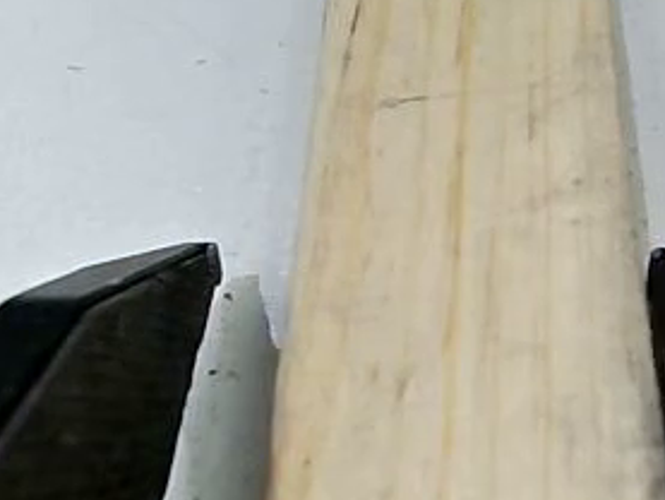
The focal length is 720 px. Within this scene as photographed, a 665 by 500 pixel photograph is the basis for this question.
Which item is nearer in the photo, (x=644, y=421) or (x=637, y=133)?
(x=644, y=421)

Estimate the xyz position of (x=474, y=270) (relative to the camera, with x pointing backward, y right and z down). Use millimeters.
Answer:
(-81, 16, 2)

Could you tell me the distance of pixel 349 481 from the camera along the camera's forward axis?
7.3 centimetres

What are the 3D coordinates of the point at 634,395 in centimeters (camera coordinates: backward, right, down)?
(-6.9, 3.0, 1.5)

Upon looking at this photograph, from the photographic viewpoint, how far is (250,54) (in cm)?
12.4

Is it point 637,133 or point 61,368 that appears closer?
point 61,368

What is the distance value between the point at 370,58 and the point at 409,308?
1.50 inches

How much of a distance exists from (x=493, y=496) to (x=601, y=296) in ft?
0.08

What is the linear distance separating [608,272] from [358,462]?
33 mm

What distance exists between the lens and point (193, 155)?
0.12 m

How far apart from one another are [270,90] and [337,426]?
64mm

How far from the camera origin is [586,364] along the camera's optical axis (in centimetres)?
7.2

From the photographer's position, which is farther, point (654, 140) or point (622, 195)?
point (654, 140)

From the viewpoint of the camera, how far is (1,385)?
0.07 meters

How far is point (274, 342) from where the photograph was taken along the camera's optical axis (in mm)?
103

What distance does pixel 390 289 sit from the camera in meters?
0.08

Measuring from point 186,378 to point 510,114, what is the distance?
0.05m

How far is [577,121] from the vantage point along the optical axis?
0.283 ft

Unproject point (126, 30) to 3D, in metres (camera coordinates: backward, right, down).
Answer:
(-0.130, -0.034, -0.037)

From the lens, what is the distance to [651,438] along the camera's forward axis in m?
0.07
